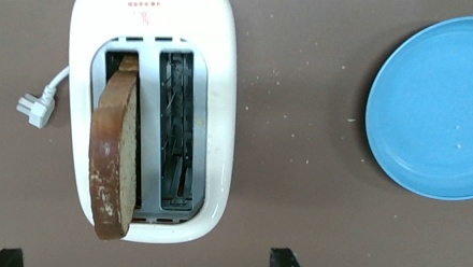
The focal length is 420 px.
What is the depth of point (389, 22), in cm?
44.4
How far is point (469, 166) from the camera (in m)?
0.463
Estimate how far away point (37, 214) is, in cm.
52.8
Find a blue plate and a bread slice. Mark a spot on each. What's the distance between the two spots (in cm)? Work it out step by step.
Blue plate: at (442, 95), depth ≈ 45.1 cm
Bread slice: at (114, 118), depth ≈ 26.1 cm
Offset across the image ≈ 33.0 cm
Depth offset = 45.1 - 26.1 = 19.0 cm
Straight-line distance = √(offset across the image² + depth offset²) = √(33.0² + 19.0²) = 38.1 cm
